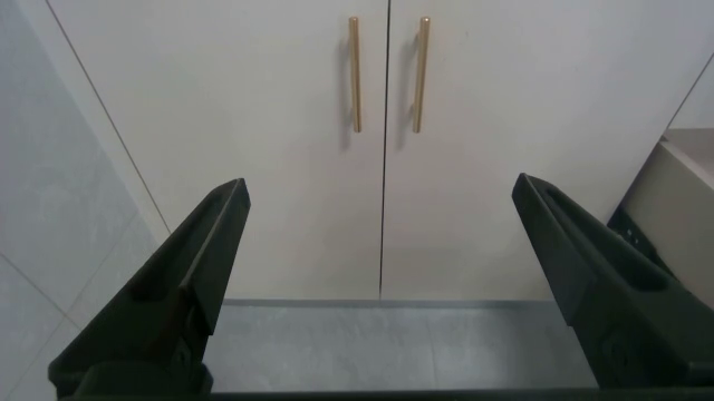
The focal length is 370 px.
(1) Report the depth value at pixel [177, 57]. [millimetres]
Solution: 441 mm
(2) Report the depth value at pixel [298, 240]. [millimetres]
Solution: 670 mm
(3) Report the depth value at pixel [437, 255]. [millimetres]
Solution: 697 mm
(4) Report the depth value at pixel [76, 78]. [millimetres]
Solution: 464 mm
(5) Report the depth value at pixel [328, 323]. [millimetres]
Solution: 884 mm
